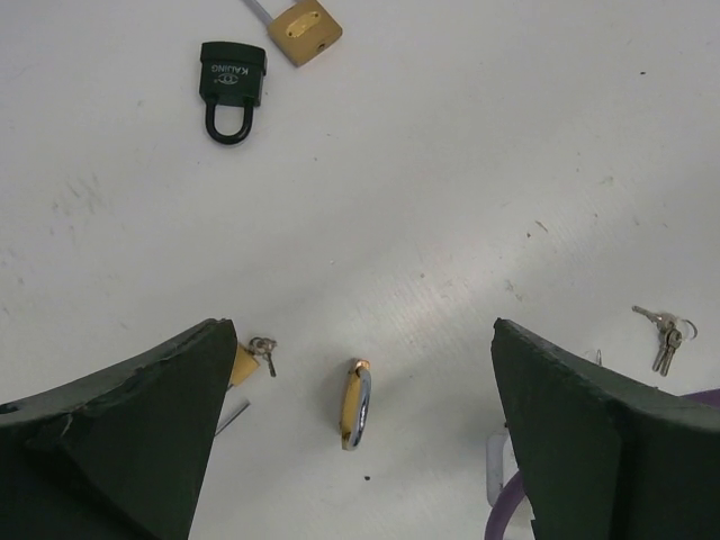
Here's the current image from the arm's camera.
Is the padlock located at (x=233, y=66) beyond where the jaws end up after a 140 mm advance along their pointing direction? Answer yes or no. Answer: yes
How far across, left or right, is the padlock located at (x=233, y=66) from the jaws (mm)? Answer: left: 116 mm
